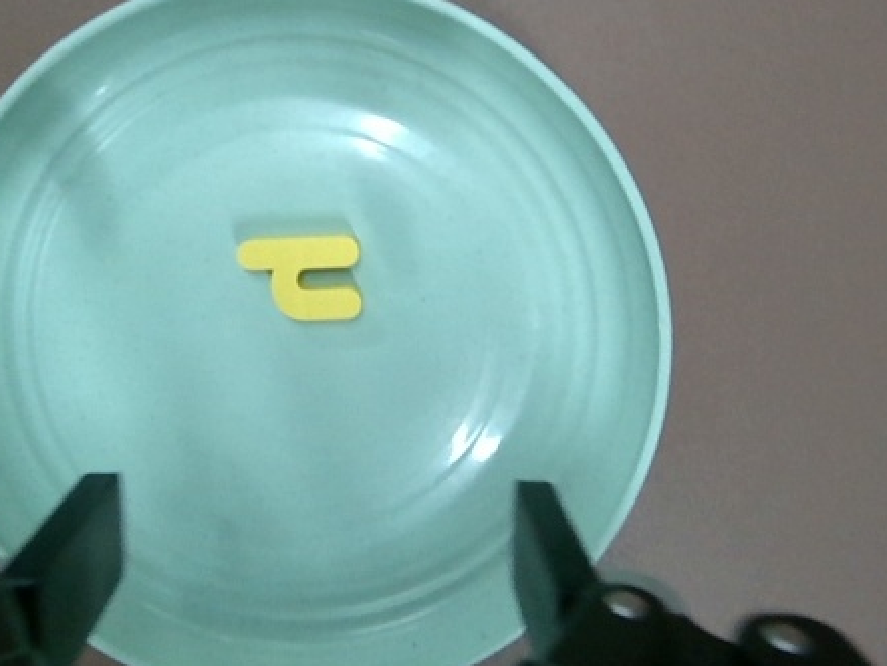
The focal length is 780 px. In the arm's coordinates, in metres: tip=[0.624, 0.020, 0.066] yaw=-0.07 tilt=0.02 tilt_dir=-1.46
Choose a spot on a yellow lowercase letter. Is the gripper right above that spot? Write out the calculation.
Yellow lowercase letter: at (299, 275)
Spot straight below the gripper: (331, 420)
Error right in the picture ≈ -0.008 m
Error up in the picture ≈ 0.045 m
Picture right, in the arm's axes = (cos(yaw), sin(yaw)) = (cos(-0.07), sin(-0.07)) = (0.998, -0.070)
Picture up, in the arm's axes = (-sin(yaw), cos(yaw)) = (0.070, 0.998)
Move = error right * picture right + error up * picture up = -0.008 * (0.998, -0.070) + 0.045 * (0.070, 0.998) = (-0.005, 0.045) m
Target = tip + move = (0.624, 0.020) + (-0.005, 0.045) = (0.619, 0.065) m
Length of the move = sqrt((-0.005)^2 + 0.045^2) = 0.045 m
Lined up (within 0.02 m)? 0.045 >= 0.02, so no
